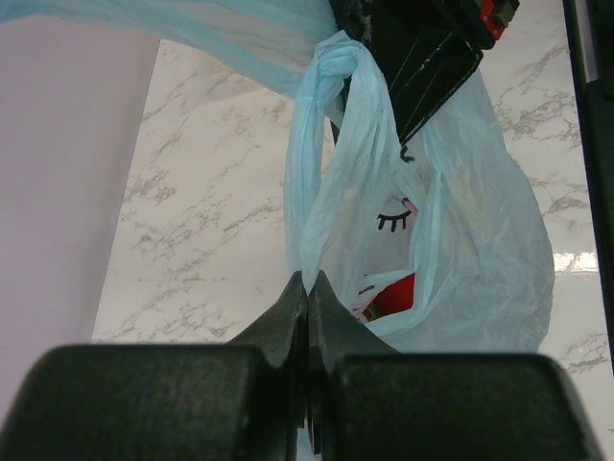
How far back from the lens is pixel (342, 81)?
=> 15.1 cm.
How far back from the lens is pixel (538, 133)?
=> 39.4 cm.
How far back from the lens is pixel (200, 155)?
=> 63.0 cm.
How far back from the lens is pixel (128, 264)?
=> 63.5 cm.
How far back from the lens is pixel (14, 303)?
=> 54.7 cm.
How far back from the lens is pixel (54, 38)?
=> 62.3 cm.
